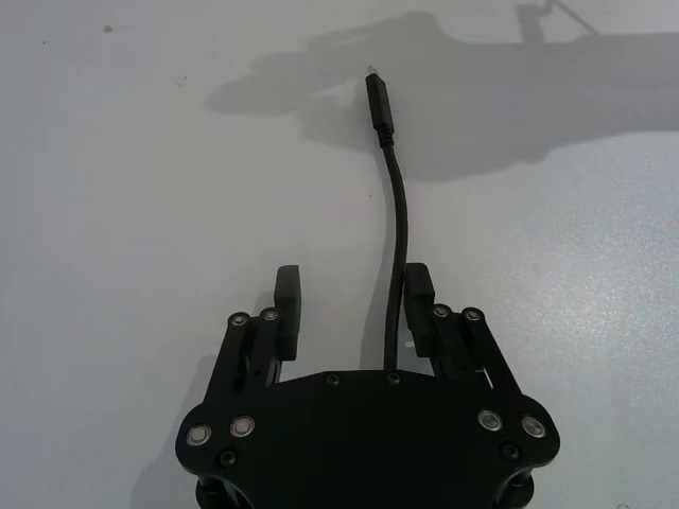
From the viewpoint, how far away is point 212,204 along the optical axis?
20.3 centimetres

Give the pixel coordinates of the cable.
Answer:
(398,202)

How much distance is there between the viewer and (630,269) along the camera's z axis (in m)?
0.185

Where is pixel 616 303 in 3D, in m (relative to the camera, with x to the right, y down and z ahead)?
(0.121, 0.021, 0.180)

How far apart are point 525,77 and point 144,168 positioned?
20.3 cm

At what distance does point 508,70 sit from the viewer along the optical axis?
8.66 inches

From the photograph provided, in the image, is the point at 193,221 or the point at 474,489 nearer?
the point at 474,489

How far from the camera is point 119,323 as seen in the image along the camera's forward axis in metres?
0.187

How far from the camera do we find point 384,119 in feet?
0.660

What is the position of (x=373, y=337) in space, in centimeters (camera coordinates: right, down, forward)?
(1.5, 3.6, 18.3)

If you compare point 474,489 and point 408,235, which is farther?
point 408,235

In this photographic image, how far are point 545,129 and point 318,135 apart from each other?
0.375ft

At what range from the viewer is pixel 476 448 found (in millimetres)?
99

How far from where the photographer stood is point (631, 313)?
0.178 metres

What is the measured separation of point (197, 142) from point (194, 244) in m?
0.056

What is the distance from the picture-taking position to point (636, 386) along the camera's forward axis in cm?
16.9

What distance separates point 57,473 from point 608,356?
231 millimetres

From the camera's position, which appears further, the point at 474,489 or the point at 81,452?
the point at 81,452
